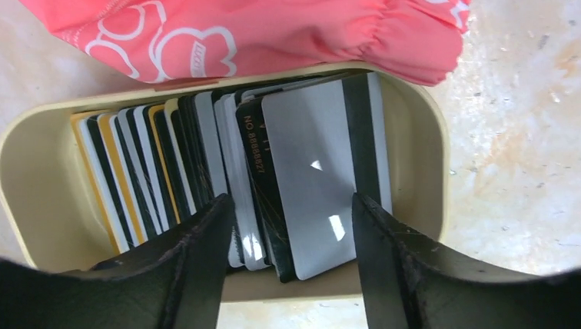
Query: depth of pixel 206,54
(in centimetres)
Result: 9.4 cm.
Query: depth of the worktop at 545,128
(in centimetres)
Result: 16.0 cm.
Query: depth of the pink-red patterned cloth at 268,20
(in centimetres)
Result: 8.4 cm.
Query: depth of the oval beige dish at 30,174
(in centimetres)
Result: 15.3 cm.
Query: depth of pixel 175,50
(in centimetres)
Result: 9.8 cm.
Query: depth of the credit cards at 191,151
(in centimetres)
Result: 14.5 cm.
